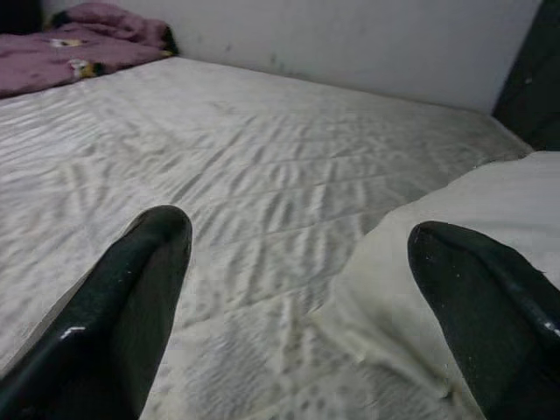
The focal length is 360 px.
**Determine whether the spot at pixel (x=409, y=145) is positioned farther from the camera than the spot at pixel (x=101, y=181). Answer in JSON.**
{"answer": true}

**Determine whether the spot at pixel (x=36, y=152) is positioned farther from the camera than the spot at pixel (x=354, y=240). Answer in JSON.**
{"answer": true}

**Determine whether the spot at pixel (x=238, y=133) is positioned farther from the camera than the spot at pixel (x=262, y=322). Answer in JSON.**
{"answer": true}

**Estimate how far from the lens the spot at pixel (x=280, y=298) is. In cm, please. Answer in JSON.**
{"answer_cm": 38.4}

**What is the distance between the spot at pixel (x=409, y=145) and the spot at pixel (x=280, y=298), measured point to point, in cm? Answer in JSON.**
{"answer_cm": 65.8}

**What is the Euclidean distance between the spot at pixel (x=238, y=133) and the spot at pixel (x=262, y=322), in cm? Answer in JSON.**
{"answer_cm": 52.4}

